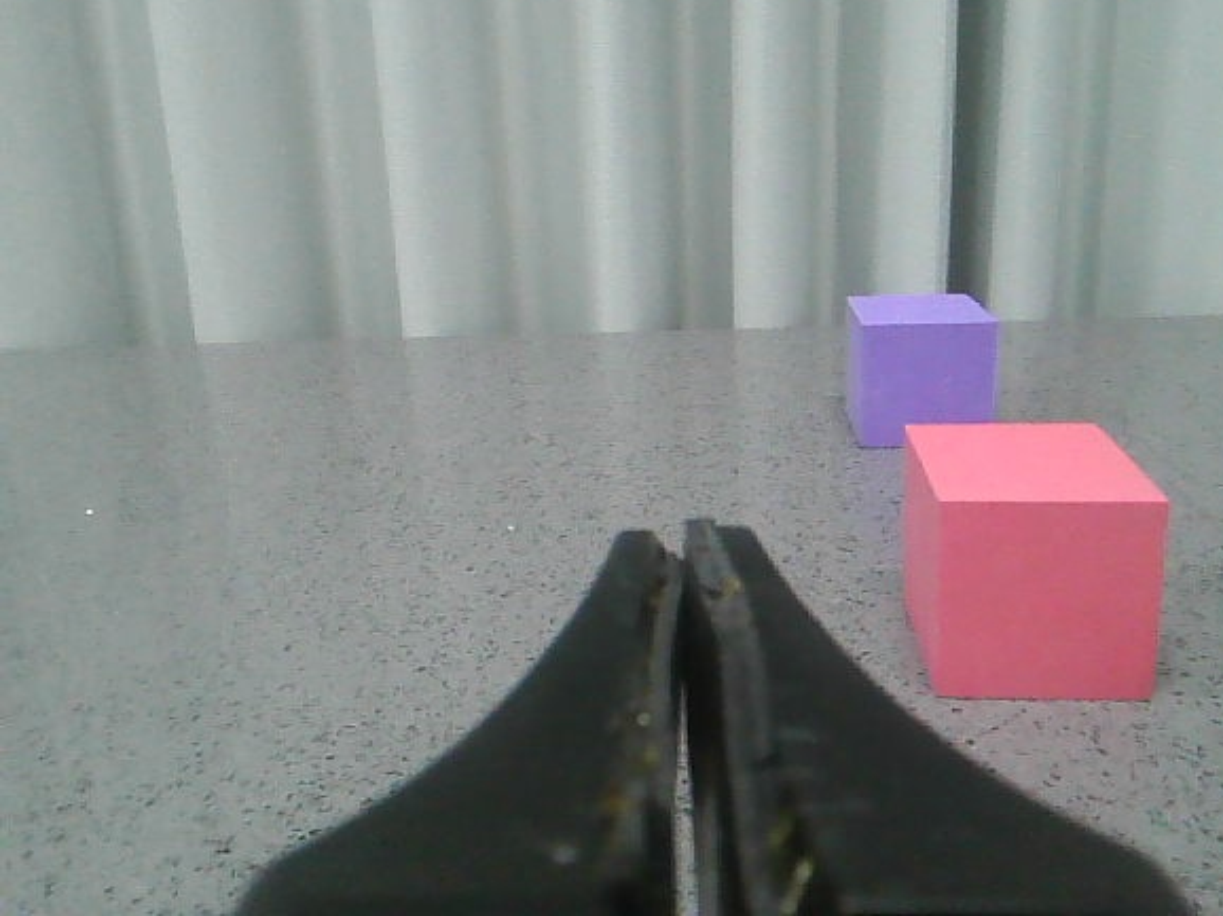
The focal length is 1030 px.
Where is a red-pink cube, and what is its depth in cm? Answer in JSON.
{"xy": [1031, 519], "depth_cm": 27.7}
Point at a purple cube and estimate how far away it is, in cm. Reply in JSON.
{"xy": [923, 350], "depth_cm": 47.2}
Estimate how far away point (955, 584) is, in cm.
28.5
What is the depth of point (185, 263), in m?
0.71
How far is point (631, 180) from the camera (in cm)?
69.4
